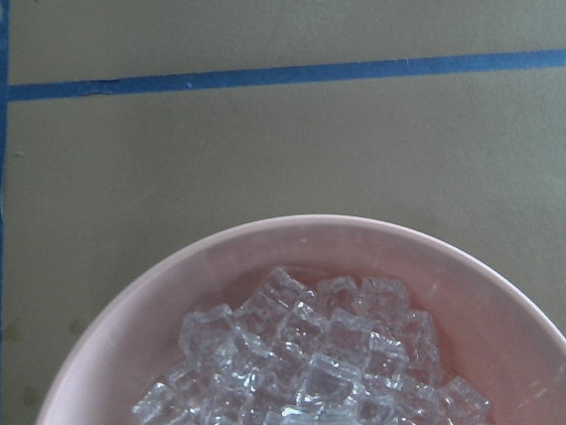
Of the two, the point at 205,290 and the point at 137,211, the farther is the point at 137,211.
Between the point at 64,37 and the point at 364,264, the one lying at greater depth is the point at 64,37.
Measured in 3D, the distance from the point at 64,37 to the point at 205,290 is 188mm.
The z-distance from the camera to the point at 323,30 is 274mm.
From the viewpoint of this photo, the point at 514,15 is 273mm away.
